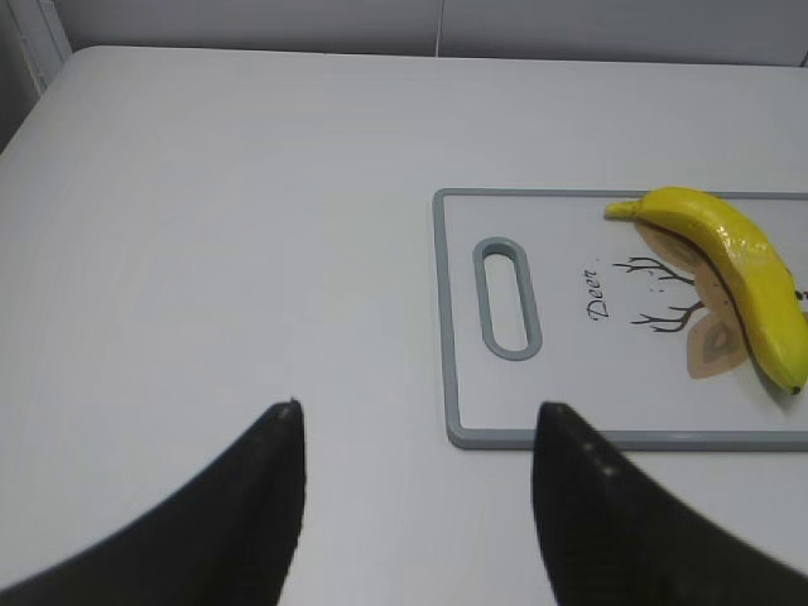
Question: Estimate the left/right move needed to align the gripper with the banana at pixel x=739, y=272.
(a) right by 22.5 cm
(b) left by 22.5 cm
Answer: a

